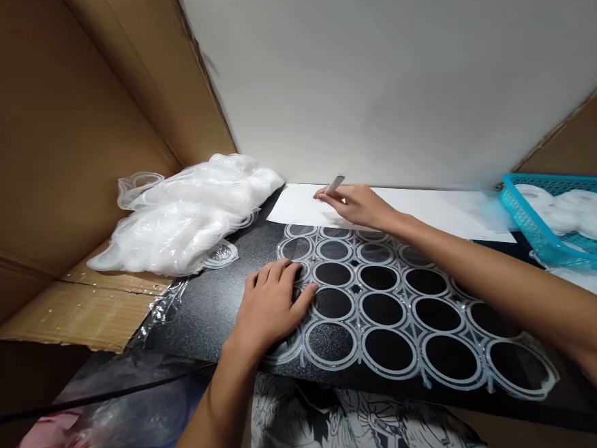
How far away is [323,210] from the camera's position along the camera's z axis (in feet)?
1.601

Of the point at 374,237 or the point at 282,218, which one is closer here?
the point at 374,237

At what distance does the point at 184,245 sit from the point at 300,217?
0.770ft

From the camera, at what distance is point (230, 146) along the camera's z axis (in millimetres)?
496

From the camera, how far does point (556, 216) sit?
381mm

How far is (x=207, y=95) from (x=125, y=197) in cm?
30.5

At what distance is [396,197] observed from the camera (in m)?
0.552

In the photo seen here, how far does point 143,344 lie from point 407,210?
1.929 feet

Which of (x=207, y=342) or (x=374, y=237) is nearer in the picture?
(x=207, y=342)

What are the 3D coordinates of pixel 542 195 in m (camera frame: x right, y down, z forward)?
(0.488, -0.075, 0.418)

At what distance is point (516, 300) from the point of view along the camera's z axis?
0.663 feet

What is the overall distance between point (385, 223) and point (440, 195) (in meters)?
0.340

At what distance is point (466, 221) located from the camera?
44.8 centimetres

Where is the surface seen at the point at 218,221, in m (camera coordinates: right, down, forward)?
(-0.153, -0.006, 0.409)

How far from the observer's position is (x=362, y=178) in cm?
54.8

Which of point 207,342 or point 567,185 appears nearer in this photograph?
point 207,342

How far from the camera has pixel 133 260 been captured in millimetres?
348

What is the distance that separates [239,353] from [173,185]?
34.9 cm

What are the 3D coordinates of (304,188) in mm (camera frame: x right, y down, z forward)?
(18, -126, 568)

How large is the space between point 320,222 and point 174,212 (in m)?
0.280

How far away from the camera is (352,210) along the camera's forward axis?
0.325 m
